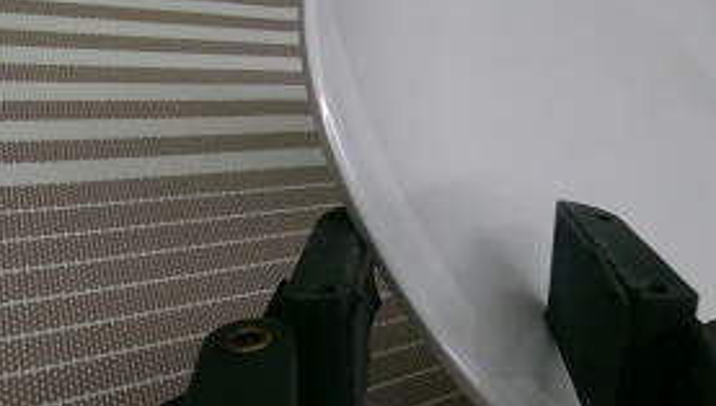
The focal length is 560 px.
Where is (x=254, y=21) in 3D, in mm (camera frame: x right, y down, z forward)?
(-59, -105, 338)

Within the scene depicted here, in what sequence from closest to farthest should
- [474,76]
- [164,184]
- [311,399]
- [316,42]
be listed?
[311,399], [316,42], [474,76], [164,184]

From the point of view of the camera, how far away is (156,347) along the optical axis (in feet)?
0.68

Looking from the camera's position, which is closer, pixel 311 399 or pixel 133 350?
pixel 311 399

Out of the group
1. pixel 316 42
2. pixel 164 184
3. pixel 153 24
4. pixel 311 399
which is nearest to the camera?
pixel 311 399

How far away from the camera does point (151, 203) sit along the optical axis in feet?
0.80

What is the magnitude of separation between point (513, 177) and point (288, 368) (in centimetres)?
7.9

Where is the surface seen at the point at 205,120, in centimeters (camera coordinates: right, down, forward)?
(-7.2, -3.9, 28.0)

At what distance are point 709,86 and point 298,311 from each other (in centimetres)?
17.0

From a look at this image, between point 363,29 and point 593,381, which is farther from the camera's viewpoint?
point 363,29

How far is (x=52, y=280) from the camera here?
0.21 metres

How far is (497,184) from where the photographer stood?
0.395ft

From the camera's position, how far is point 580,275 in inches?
3.31

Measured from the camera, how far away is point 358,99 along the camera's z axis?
0.338 feet

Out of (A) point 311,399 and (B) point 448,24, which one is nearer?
(A) point 311,399

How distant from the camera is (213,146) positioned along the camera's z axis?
272mm

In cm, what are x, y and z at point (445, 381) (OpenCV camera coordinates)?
(3.8, 7.7, 23.6)

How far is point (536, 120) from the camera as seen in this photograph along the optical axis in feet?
0.47

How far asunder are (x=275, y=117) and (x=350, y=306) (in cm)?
22.9

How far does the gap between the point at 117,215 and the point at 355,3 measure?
158 millimetres

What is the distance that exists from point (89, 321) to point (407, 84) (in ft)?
0.50

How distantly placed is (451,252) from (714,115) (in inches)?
5.10

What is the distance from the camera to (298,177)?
278 mm
